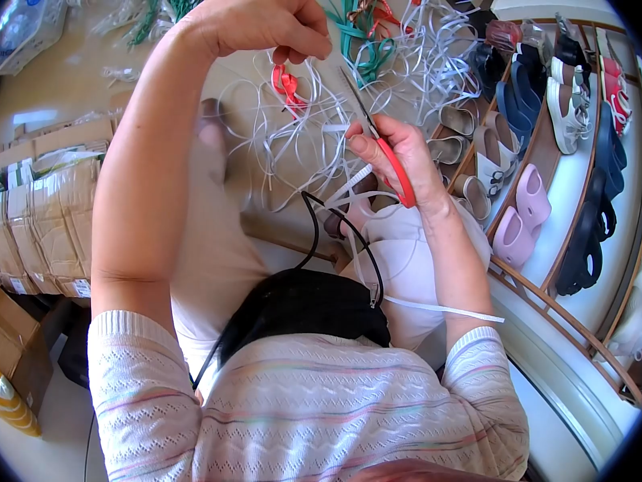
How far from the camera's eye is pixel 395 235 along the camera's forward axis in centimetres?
45.4

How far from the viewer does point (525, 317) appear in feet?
1.468

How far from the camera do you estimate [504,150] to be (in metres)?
0.511

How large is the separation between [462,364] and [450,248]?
14.2 cm

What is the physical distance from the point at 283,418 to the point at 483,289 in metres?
0.287

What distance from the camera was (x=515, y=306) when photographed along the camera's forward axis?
1.560 ft

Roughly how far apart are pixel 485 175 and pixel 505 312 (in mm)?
369

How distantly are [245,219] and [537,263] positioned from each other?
2.941ft

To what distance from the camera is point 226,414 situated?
13.7cm

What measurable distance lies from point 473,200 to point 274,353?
2.054 ft

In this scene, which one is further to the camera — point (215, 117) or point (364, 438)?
point (215, 117)

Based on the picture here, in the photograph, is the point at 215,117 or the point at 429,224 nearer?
the point at 429,224

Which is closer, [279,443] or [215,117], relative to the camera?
[279,443]

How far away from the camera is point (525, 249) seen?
429mm

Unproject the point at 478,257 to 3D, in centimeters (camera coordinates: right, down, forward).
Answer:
(20.2, 2.3, 27.1)

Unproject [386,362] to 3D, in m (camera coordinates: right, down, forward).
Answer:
(0.070, 0.129, 0.234)

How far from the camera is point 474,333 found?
25.0 cm

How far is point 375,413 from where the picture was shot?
0.164 metres

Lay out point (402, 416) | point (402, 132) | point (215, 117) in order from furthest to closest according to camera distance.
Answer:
point (215, 117), point (402, 132), point (402, 416)

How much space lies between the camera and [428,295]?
0.361 meters

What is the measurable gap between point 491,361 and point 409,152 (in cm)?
24.8

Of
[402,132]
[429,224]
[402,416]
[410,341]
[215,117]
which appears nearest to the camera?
[402,416]

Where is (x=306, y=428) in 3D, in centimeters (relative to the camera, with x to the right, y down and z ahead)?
(-0.8, 13.6, 14.1)
